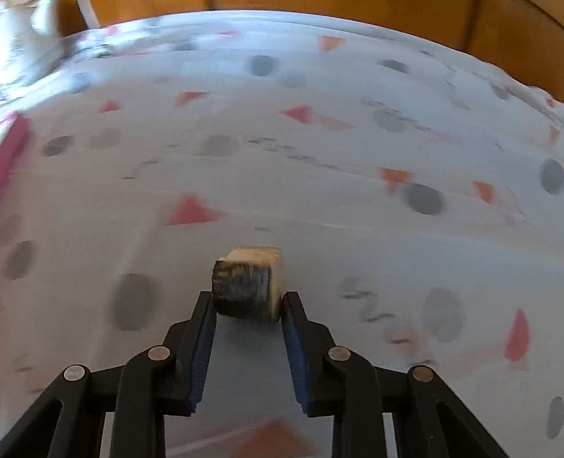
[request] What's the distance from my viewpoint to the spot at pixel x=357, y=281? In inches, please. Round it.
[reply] 6
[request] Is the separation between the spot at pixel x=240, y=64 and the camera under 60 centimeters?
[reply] Yes
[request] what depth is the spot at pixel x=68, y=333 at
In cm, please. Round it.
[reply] 11
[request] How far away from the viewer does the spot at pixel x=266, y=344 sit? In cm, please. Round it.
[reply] 12
